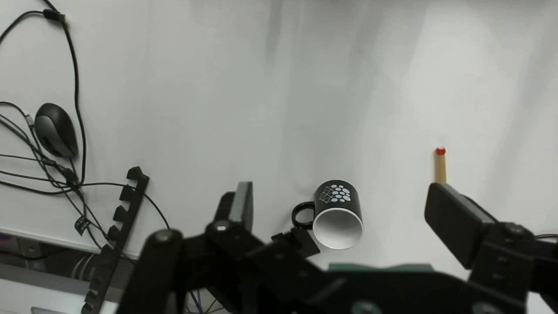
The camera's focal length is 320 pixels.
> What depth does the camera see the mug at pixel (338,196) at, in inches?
I'd say 21.7 in.
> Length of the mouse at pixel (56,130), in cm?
close to 11.3 cm
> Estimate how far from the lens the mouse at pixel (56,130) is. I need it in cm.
I'd estimate 62.5 cm.
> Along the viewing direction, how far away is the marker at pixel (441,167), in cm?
55.9 cm from the camera.
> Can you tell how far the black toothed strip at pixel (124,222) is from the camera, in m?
Its depth is about 0.724 m.
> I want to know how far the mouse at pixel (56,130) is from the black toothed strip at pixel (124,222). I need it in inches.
About 9.4 in.
